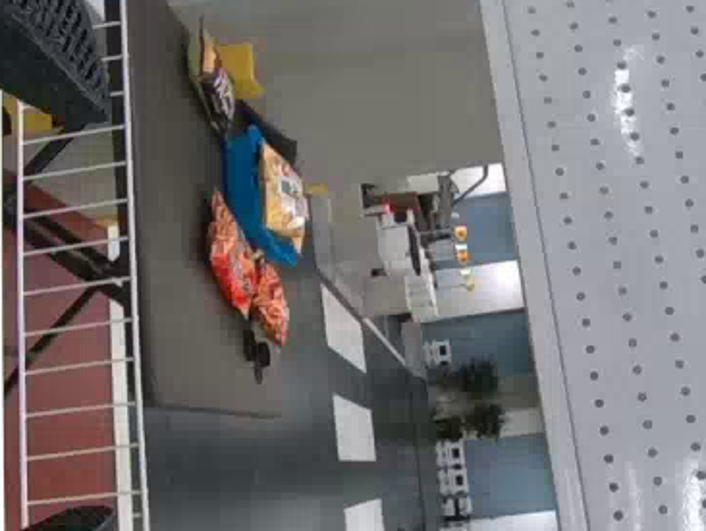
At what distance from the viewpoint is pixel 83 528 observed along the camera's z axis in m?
0.150

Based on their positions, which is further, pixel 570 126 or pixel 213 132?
pixel 213 132

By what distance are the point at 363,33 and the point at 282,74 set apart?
217 mm

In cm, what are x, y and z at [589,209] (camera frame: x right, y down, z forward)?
(14.1, -3.4, 44.8)

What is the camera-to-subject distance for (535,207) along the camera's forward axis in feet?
1.491

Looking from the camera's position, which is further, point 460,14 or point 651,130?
point 460,14

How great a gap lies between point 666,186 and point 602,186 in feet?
0.123

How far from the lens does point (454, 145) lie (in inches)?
89.71

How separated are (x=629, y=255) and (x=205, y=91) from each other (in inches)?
48.71

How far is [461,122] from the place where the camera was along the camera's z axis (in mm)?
2152

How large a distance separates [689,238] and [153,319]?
90.8cm

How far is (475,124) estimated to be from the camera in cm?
217.1

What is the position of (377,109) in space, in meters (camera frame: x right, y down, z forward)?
(0.067, -0.415, 2.050)

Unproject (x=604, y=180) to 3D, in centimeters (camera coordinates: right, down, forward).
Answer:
(15.2, -5.1, 45.1)

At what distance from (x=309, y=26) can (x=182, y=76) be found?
449mm

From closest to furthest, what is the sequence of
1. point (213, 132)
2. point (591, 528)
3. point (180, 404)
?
point (591, 528), point (180, 404), point (213, 132)

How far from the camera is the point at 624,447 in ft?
1.333

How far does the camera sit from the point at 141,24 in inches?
53.37

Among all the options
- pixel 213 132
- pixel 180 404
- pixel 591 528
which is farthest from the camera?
pixel 213 132

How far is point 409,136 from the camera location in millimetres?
2206

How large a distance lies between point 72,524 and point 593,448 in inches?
12.75

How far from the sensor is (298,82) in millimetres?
1904

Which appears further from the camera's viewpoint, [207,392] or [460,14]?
[460,14]
